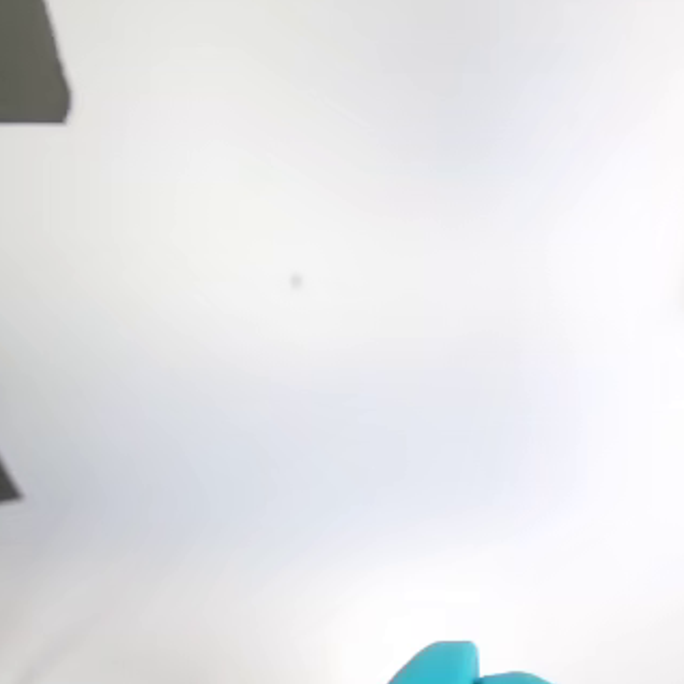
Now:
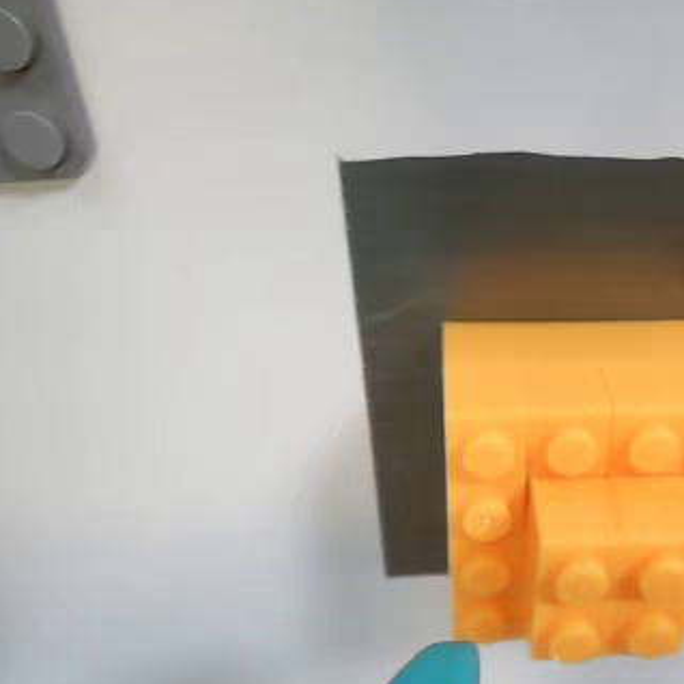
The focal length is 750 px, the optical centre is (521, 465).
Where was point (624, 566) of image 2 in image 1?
out of view
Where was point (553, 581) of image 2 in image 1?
out of view
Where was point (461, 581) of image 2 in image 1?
out of view
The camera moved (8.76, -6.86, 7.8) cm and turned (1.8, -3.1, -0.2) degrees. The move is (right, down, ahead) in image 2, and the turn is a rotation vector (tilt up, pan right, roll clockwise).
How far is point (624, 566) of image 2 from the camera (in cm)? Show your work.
In image 1: out of view, so can't triangulate
Estimated depth ≈ 6.8 cm
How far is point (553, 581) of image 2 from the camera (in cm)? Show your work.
In image 1: out of view, so can't triangulate
Estimated depth ≈ 6.8 cm
